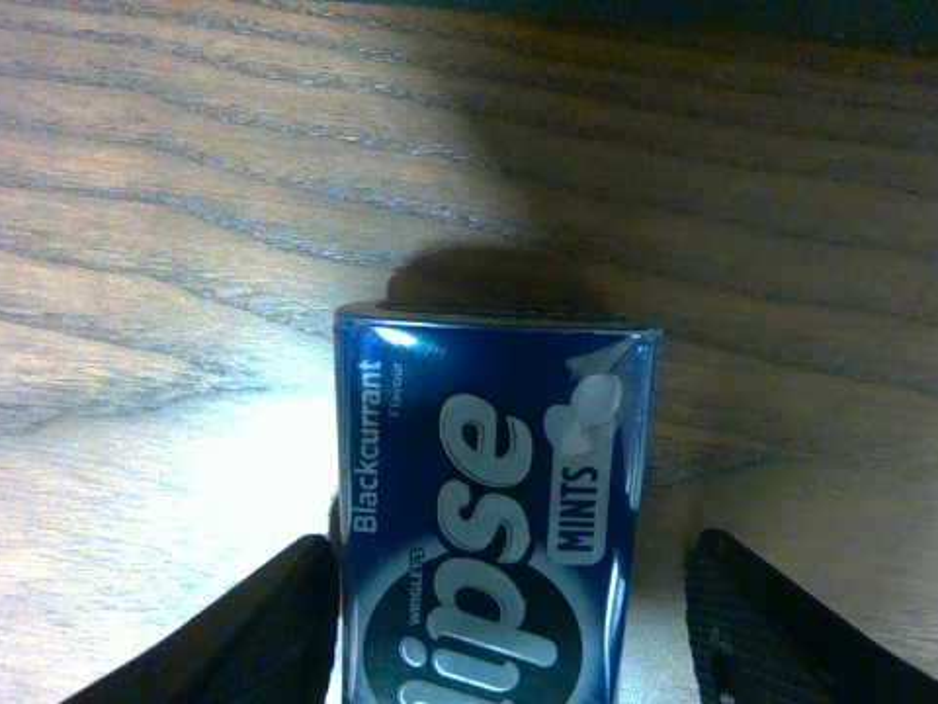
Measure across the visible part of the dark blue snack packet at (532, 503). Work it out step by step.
Physical size ~ 3.5 cm
Edge pixels: (341, 503), (638, 503)
Size in the image = 638 - 341 = 297 px
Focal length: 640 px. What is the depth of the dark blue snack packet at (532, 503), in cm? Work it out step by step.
Distance = focal length * physical size / size in the image = 640 * 3.5 / 297 = 7.5 cm
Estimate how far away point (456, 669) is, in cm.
7.6
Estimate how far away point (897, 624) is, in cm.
9.7
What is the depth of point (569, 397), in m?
0.072
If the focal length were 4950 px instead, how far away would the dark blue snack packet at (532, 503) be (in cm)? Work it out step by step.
Distance = focal length * physical size / size in the image = 4950 * 3.5 / 297 = 58.3 cm
